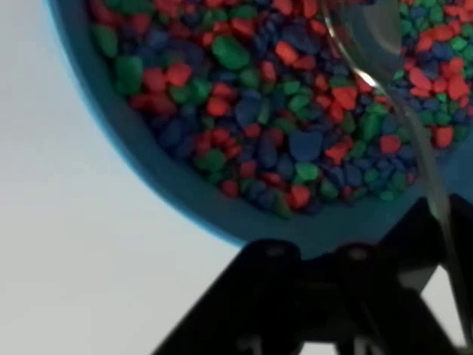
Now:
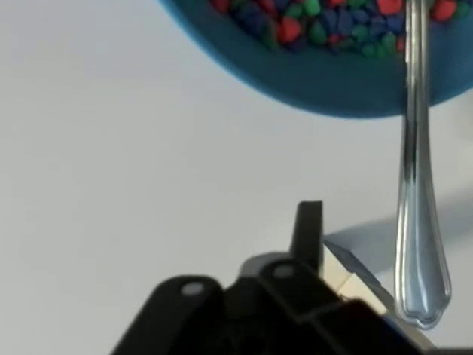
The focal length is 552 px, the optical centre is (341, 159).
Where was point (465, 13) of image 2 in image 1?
[464, 134]
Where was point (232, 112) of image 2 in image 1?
hidden
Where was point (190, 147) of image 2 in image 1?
hidden
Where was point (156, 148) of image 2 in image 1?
hidden
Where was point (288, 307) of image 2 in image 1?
on the gripper
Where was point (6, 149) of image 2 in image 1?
out of view
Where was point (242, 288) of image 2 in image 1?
on the gripper
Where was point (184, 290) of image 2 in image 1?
on the gripper
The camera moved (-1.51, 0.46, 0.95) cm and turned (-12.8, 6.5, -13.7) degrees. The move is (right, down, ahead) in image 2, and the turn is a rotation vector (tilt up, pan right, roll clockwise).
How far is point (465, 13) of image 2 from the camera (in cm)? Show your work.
In image 1: (464, 134)
Lens distortion: small
Corrected for the turn = (464, 134) rotated by (12.8, -6.5, 13.7) degrees = (420, 33)
Parallax in x = 420 − 465 = -45 px
Pixels from centre = 420 − 341 = 79 px
Depth = (focal length × move right − pixels from centre × move ahead) / parallax = (552 × (-1.51) − 79 × 0.95) / (-45) = (-833.52 − 75.05) / (-45) = -908.57 / (-45) = 20.2 cm
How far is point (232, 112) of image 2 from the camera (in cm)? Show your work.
In image 1: hidden, so can't triangulate
Estimated depth ≈ 22.4 cm
